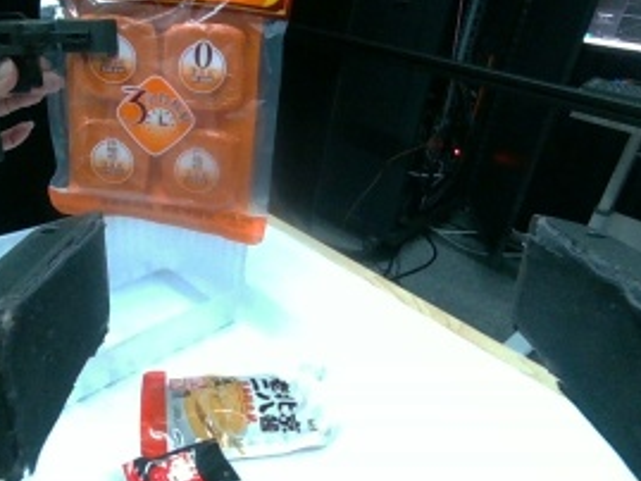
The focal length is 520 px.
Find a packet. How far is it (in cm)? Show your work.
Location: (258, 413)
Endpoints: (141, 414), (324, 417)
Span in the image = √((324 - 141)² + (417 - 414)²) = 183 px
True span ≈ 15.0 cm
Depth = focal length × true span / span in the image = 520 × 15.0 / 183 = 42.6 cm
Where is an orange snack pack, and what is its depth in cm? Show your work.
Location: (163, 113)
Endpoints: (67, 88), (277, 88)
Span in the image = 277 - 67 = 210 px
True span ≈ 16.4 cm
Depth = focal length × true span / span in the image = 520 × 16.4 / 210 = 40.6 cm
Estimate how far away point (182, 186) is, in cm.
42.6
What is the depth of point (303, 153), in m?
1.79
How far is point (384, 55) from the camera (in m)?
1.33
